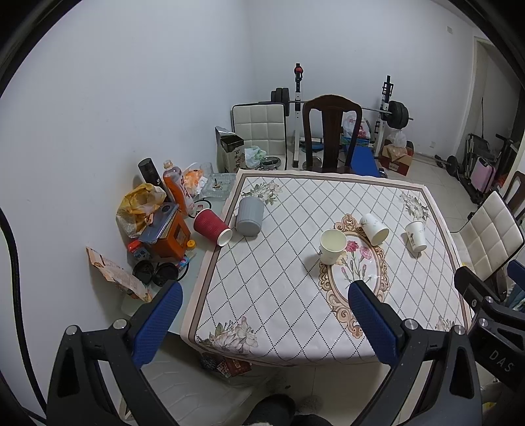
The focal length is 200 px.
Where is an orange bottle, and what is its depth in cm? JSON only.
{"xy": [177, 188], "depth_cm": 65.5}
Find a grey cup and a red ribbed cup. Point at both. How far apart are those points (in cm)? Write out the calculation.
Grey cup: pixel (250, 216), depth ≈ 61.5 cm
Red ribbed cup: pixel (212, 226), depth ≈ 61.3 cm
Offset across the image ≈ 12.4 cm
Depth offset = 61.5 − 61.3 = 0.2 cm
Total distance = √(offset across the image² + depth offset²) = √(12.4² + 0.2²) = 12.4 cm
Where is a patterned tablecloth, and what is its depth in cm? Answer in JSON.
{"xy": [262, 295], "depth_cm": 52.2}
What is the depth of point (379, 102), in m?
1.857
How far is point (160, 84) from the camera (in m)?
0.607
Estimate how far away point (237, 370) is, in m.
0.606
